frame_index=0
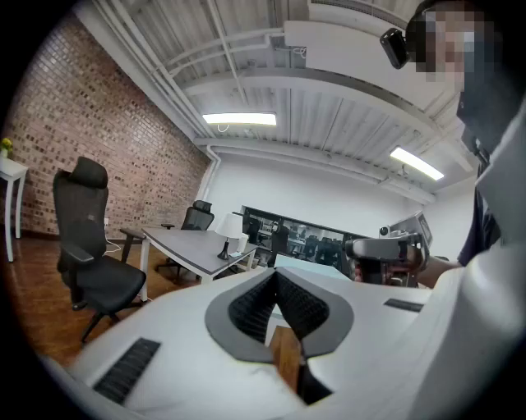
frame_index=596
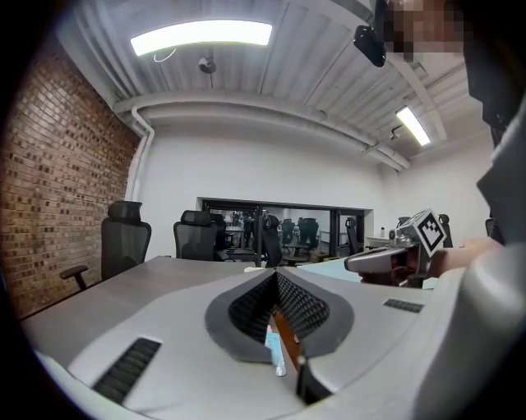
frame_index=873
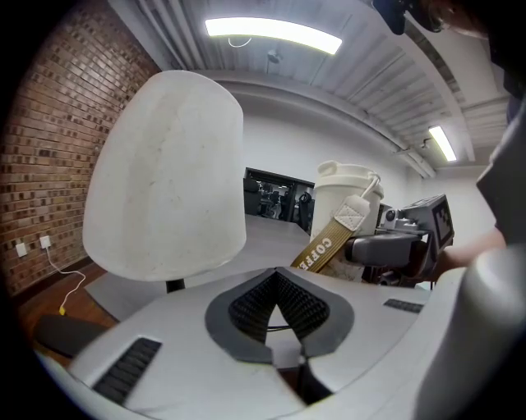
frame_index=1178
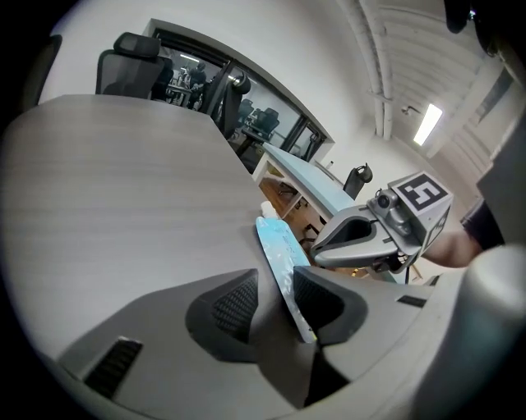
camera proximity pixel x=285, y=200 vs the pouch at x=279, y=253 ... the pouch at x=279, y=253
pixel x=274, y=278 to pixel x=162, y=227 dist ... 0.1 meters
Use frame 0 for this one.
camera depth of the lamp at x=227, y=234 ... 0.8 meters
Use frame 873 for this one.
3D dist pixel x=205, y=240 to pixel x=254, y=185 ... 1.7 meters
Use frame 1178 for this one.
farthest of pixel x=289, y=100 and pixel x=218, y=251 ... pixel x=289, y=100
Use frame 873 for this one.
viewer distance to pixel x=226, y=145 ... 0.1 meters
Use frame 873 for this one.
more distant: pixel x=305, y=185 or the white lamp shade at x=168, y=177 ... pixel x=305, y=185
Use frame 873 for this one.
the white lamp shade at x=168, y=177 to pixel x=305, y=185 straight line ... 2.4 meters
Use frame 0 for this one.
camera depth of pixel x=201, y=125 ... 2.0 meters
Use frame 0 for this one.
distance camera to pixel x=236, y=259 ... 1.0 meters
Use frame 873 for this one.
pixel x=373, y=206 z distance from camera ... 0.1 meters
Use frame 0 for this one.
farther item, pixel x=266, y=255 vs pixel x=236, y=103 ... pixel x=266, y=255
